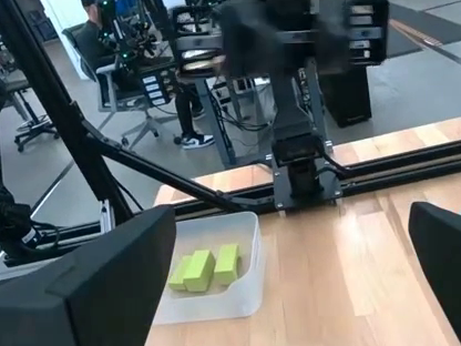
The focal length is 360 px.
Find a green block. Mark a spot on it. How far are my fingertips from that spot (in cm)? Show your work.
Where the fingertips would meet: pixel (299, 217), depth ≈ 10.9 cm
Green block: pixel (227, 258), depth ≈ 55.5 cm
Ahead = object depth - fingertip depth = 55.5 - 10.9 = 44.6 cm
Right of the fingertips ≈ -6.8 cm
Down from the fingertips ≈ 14.1 cm
Distance = sqrt(ahead^2 + right^2 + down^2) = sqrt(44.6^2 + (-6.8)^2 + 14.1^2) = 47.3 cm
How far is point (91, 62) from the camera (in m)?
2.249
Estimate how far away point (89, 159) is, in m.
0.616
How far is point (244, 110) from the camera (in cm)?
291.2
